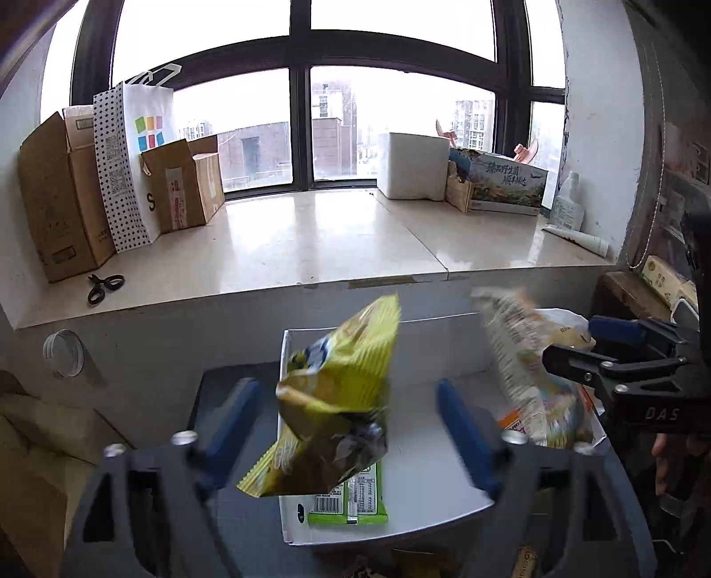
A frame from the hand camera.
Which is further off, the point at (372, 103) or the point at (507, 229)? point at (372, 103)
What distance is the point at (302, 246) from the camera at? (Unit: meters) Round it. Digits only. 0.43
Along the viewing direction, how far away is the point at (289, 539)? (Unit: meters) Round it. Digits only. 0.12
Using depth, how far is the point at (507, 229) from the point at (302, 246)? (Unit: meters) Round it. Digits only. 0.45
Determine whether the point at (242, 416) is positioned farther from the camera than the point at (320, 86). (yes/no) no
